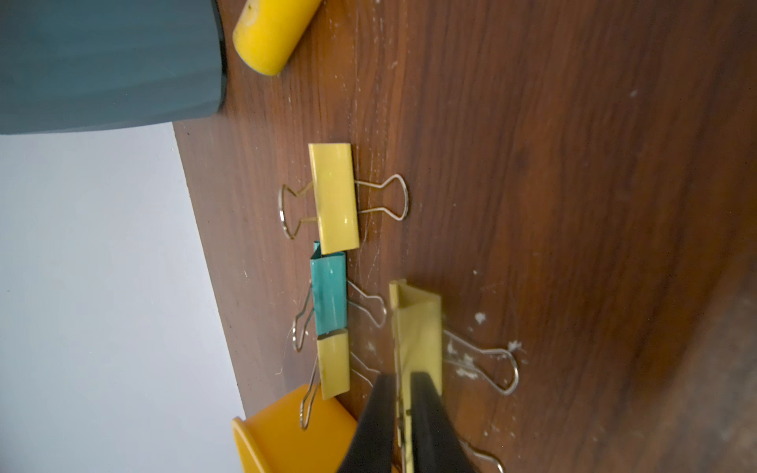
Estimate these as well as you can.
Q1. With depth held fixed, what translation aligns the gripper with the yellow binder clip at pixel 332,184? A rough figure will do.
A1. left: 1 inch, up: 2 inches

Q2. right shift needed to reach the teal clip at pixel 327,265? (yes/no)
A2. no

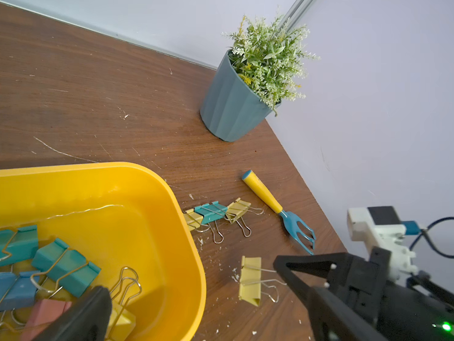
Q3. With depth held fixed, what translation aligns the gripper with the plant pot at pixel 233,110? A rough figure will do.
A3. right: 2 inches, up: 1 inch

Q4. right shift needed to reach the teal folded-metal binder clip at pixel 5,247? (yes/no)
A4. no

